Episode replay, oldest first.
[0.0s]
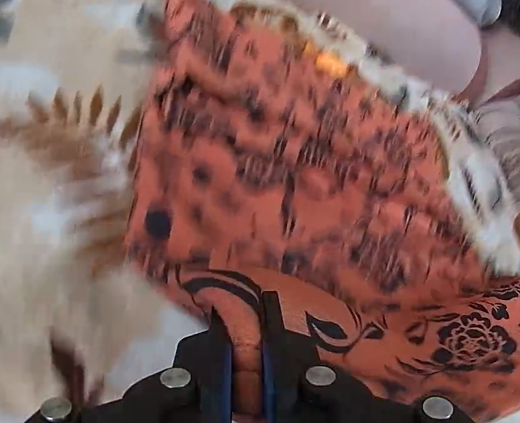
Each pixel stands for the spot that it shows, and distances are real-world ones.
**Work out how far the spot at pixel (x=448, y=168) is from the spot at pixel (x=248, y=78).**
Somewhere around 17.8 inches.

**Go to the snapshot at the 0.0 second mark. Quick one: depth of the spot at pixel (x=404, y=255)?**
About 15.3 inches from the camera.

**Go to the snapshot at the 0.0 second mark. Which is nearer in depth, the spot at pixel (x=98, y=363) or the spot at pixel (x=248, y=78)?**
The nearer one is the spot at pixel (x=98, y=363).

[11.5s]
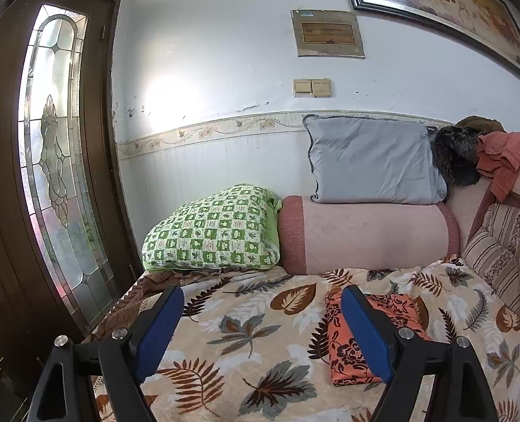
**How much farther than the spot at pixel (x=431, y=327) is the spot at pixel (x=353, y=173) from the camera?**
17.2 inches farther.

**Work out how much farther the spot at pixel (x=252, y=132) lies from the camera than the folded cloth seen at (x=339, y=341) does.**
Looks like 23.5 inches.

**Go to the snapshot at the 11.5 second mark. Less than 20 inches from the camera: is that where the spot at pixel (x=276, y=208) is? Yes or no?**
No.

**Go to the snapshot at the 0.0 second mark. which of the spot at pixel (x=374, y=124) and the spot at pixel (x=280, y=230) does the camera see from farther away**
The spot at pixel (x=374, y=124) is further.

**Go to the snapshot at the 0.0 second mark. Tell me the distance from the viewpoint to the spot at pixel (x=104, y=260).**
Its depth is about 8.5 inches.

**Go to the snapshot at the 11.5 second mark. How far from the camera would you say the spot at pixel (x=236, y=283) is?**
Around 27.2 inches.

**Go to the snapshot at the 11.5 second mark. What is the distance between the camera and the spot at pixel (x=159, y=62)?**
Estimated at 36.9 inches.

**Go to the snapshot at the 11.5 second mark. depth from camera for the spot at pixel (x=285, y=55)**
Depth: 34.1 inches.

